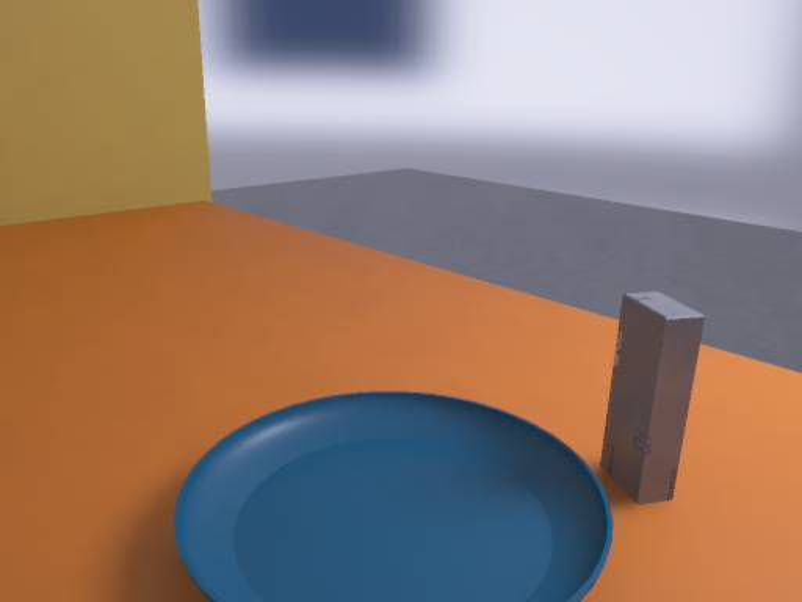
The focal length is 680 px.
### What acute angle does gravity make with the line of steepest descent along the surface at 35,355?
90 degrees

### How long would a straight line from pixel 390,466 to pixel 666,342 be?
6.0 inches

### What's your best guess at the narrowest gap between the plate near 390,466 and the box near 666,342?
1.1 inches

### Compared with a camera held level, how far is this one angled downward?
19 degrees

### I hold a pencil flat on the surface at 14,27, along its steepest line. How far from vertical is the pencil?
0 degrees

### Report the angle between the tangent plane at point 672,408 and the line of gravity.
0 degrees

